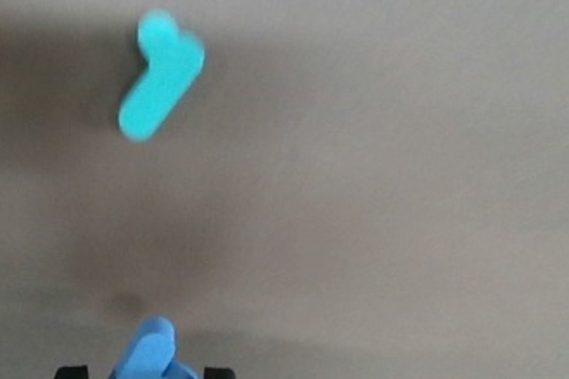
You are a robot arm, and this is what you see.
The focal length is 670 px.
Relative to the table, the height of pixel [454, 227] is 0.0 centimeters.
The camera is 15.6 centimeters above the table.
